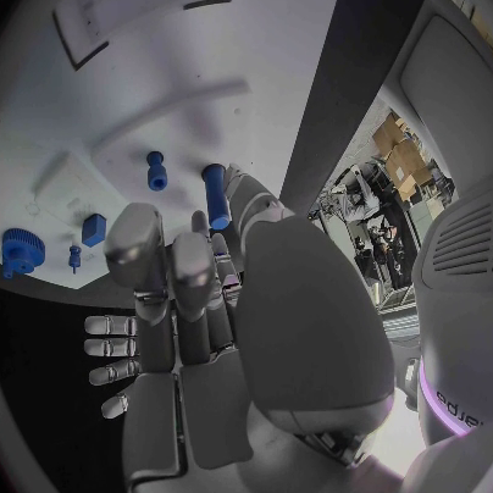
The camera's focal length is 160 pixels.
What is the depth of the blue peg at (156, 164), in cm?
9.4
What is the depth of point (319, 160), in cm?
19.2
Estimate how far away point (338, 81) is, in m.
0.099
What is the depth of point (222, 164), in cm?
13.2
